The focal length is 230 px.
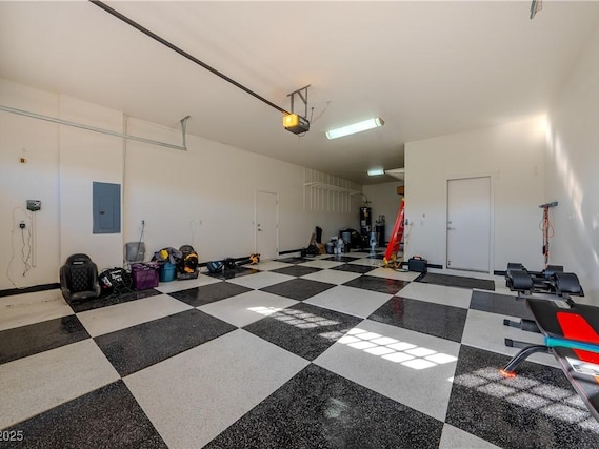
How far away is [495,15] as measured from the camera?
7.56 feet

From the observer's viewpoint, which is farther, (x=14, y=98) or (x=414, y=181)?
(x=414, y=181)

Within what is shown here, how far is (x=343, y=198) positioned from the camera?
10714mm

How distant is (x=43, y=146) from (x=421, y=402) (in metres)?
5.84

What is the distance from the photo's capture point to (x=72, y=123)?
3719 mm

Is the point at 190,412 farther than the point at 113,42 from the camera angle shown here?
No

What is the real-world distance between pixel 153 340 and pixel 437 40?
14.7 feet

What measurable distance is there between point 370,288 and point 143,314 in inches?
138

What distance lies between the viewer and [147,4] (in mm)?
2230

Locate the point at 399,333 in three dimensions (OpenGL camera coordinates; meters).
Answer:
(1.09, -1.18, -2.51)

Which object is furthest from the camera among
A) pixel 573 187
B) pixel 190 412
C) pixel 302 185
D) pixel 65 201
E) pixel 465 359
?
pixel 302 185

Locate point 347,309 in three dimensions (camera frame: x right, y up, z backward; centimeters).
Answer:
(68, -118, -322)

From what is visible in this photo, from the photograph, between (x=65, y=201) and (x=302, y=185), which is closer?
(x=65, y=201)

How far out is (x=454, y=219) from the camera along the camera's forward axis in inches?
221

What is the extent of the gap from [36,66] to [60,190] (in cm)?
174

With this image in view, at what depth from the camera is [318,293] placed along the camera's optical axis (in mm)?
3936

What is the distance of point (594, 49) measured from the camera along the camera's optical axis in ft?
8.36

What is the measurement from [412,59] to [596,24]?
1.79m

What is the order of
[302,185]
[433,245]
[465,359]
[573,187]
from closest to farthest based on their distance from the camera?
[465,359], [573,187], [433,245], [302,185]

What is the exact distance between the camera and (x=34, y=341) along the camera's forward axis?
2.41 meters

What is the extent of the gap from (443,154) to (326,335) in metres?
5.35

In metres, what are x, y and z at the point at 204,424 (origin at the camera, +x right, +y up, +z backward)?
(-0.56, -1.20, -1.41)

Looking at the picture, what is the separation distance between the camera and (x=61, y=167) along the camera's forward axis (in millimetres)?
3829
